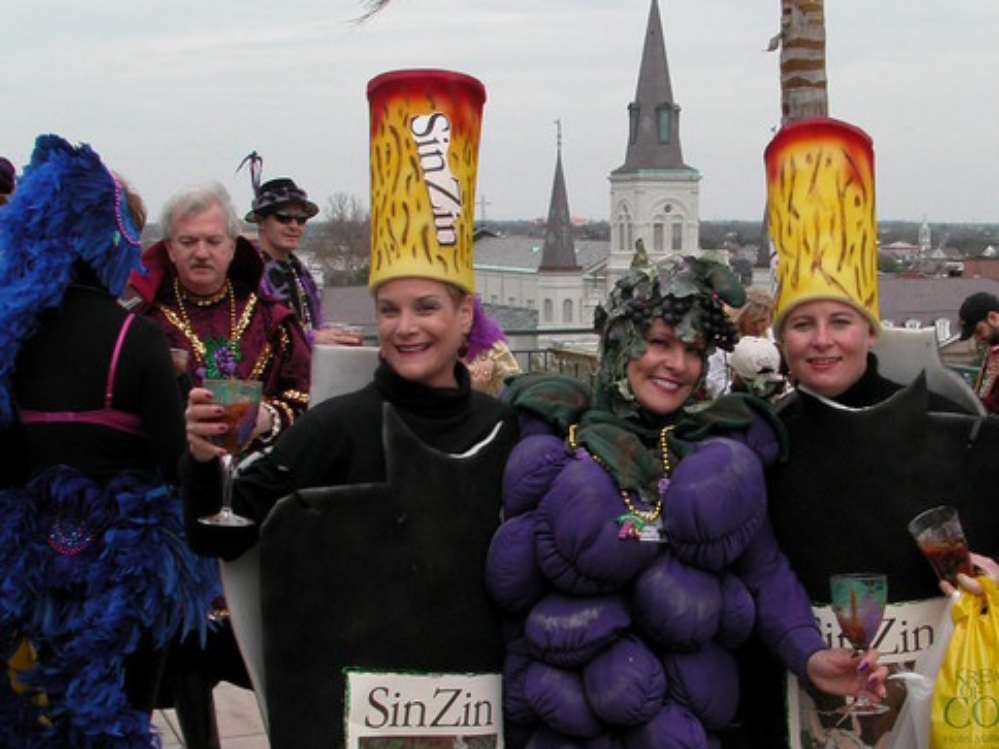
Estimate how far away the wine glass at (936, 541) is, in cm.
265.0
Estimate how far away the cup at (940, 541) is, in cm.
265.0
